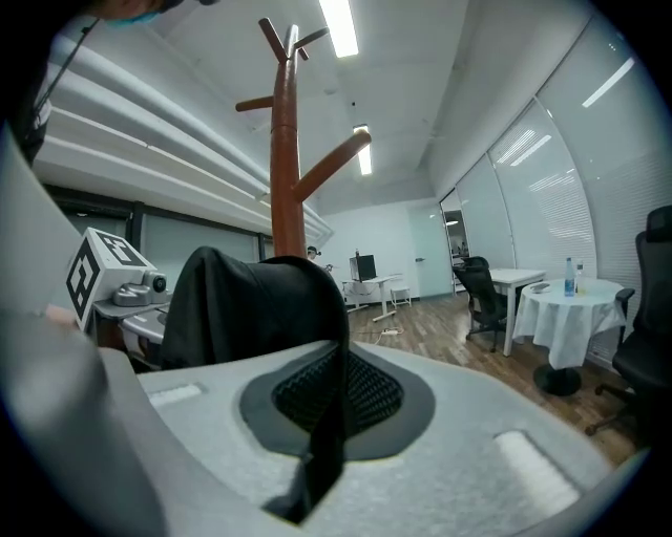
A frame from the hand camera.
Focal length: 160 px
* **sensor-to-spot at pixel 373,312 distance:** 359 cm
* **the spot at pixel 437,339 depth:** 183 cm
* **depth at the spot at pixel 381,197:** 399 cm
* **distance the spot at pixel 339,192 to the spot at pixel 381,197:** 116 cm
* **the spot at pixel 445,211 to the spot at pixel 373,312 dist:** 320 cm
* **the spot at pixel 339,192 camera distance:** 420 cm
